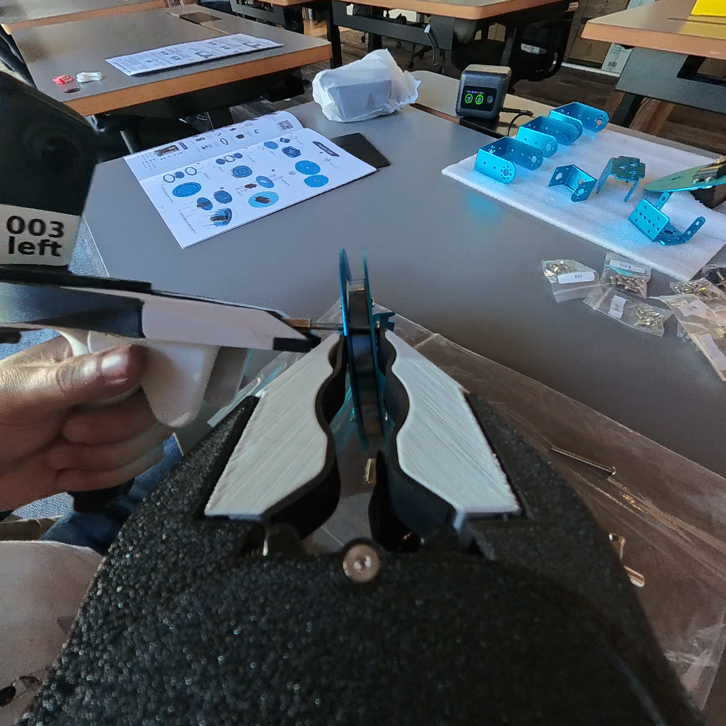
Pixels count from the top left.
- How far is pixel [555, 231] from me, looking through this camera?
- Around 13.8 inches.
- What depth does the camera see pixel [218, 261] at?
- Roughly 13.8 inches from the viewpoint.
- Find the distance between pixel [118, 189] and the camera.
- Approximately 17.9 inches.
- Who's farther from the camera here, pixel [634, 515] or pixel [65, 393]?
- Pixel [634, 515] is the farther one.
- I'd like the distance from the camera to pixel [419, 3].
- Roughly 49.4 inches from the viewpoint.
- Report the point-to-point distance between pixel [118, 189] and pixel [419, 3].
- That's roughly 60.9 inches.
